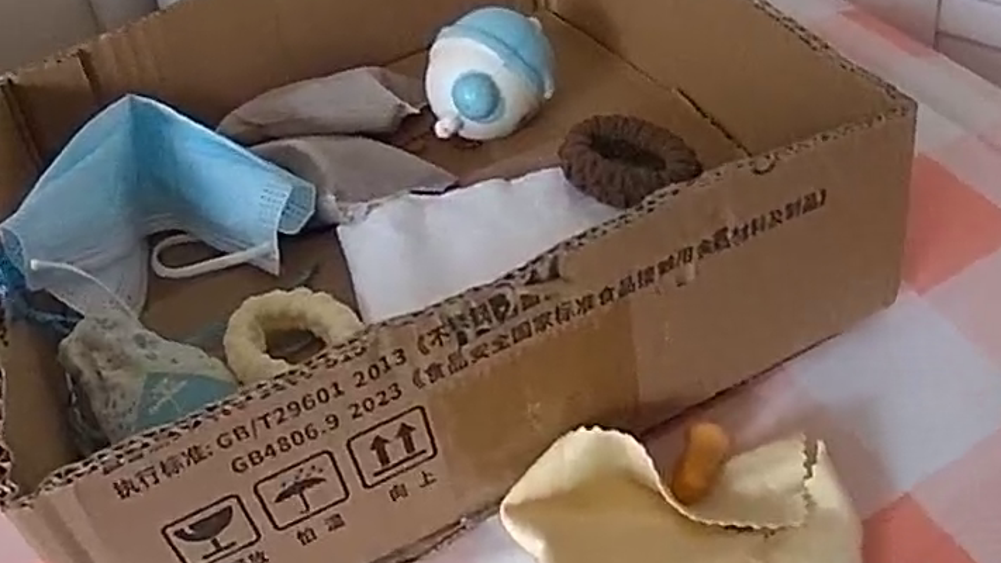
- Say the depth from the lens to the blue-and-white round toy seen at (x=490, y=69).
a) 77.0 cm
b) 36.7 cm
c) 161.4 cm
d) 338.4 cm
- b)
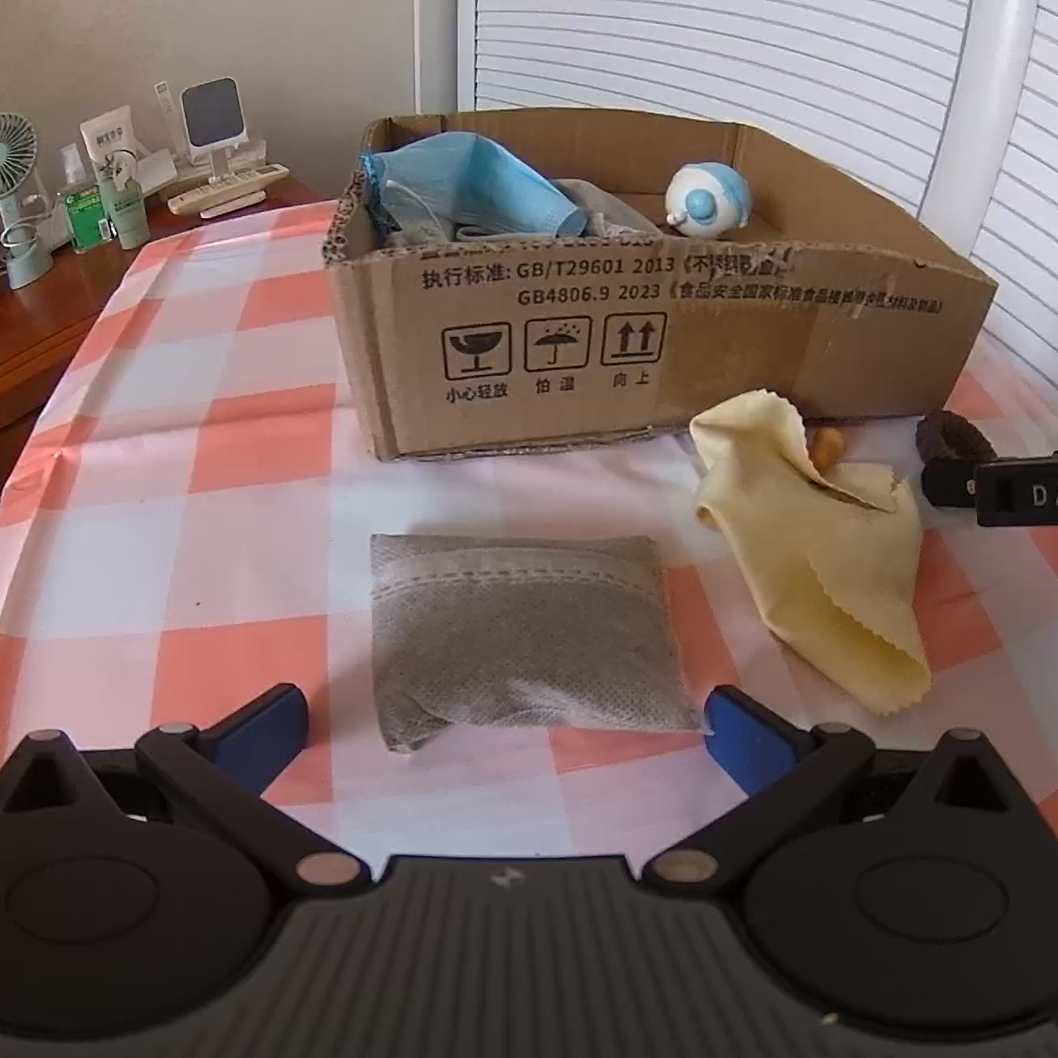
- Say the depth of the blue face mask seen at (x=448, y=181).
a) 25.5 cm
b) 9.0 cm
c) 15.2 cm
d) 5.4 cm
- a)
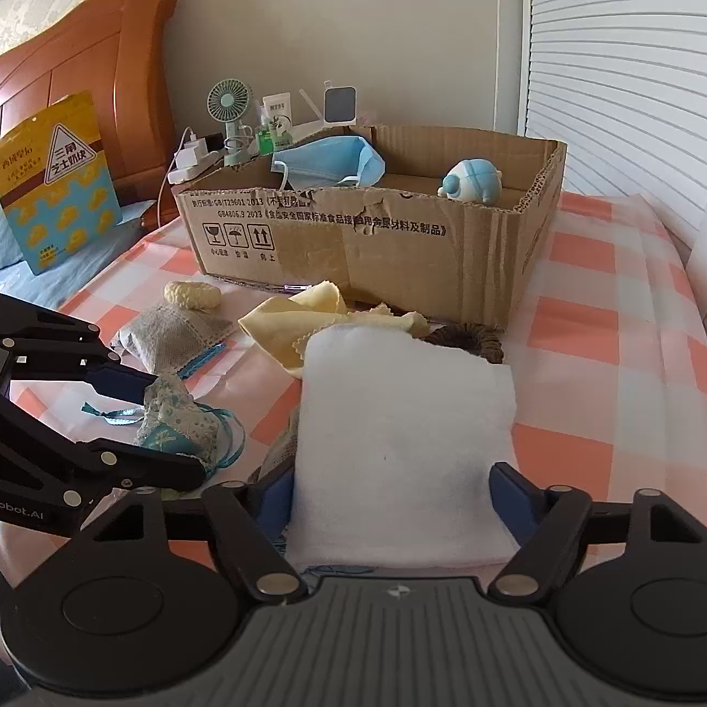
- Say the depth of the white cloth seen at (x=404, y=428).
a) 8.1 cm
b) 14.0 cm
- b)
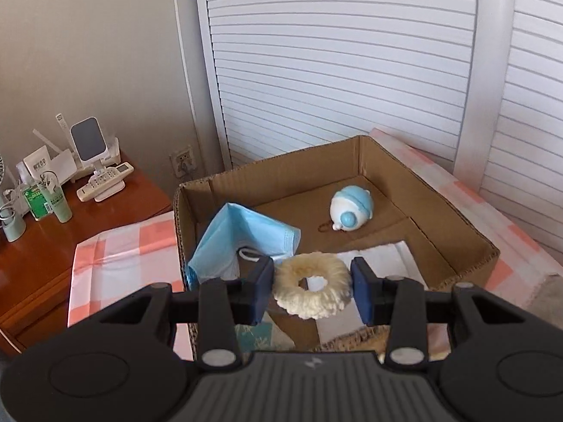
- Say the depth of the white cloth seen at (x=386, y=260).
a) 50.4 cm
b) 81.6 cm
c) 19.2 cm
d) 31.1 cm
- d)
